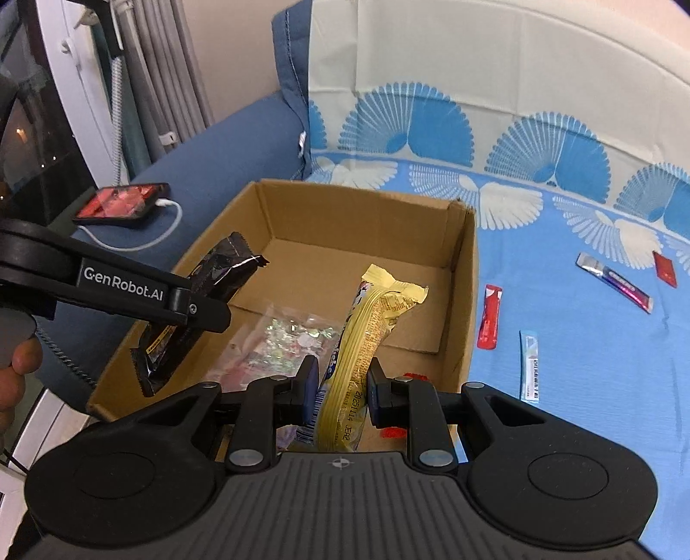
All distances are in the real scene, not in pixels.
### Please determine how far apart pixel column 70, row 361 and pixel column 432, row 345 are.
38.8 centimetres.

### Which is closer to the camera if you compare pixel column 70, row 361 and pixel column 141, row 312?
Pixel column 141, row 312.

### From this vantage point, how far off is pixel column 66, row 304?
25.4 centimetres.

